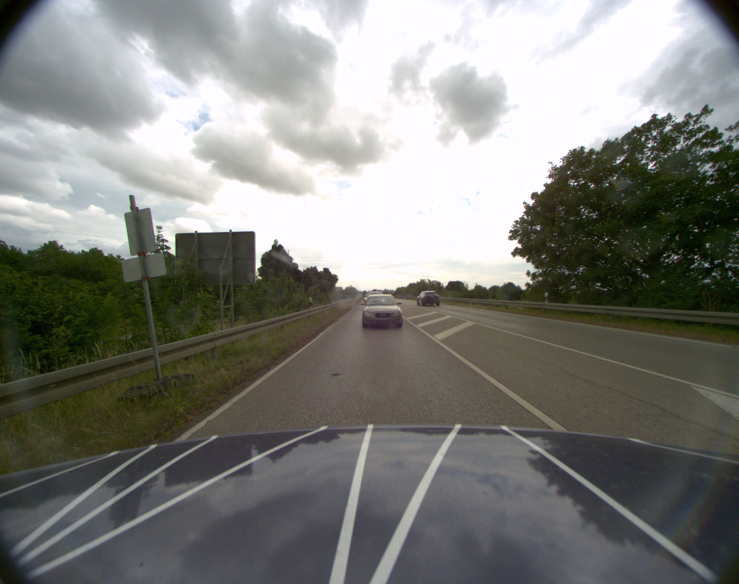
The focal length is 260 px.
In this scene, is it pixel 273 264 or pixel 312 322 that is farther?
pixel 273 264

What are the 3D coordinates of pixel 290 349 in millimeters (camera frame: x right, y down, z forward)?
(-2173, 1471, 6962)

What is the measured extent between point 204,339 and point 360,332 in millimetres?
5622

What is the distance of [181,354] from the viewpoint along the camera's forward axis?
450 cm

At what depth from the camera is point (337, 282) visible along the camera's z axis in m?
58.8

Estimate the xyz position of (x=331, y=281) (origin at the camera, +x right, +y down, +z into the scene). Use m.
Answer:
(-8.82, -3.05, 57.45)

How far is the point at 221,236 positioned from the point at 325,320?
7.44m

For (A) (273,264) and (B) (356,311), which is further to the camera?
(A) (273,264)

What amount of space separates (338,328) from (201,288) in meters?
6.23

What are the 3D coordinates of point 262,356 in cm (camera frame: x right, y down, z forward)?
(-265, 149, 635)

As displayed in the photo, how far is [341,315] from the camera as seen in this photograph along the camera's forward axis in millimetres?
17662

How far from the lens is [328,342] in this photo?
28.8 feet

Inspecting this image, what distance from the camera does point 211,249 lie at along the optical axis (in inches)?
291

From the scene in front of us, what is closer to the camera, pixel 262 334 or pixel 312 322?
pixel 262 334

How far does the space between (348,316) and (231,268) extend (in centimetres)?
1085

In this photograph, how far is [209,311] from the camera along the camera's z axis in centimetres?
882

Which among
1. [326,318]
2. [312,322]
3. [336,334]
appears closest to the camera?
[336,334]

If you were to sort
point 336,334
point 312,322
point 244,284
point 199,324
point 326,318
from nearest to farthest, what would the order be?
point 199,324 < point 244,284 < point 336,334 < point 312,322 < point 326,318

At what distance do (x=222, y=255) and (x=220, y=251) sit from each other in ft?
0.53

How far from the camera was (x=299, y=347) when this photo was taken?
7687 mm

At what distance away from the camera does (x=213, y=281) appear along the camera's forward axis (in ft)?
24.3

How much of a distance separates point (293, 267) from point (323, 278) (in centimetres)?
2232

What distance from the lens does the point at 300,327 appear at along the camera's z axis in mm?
11322
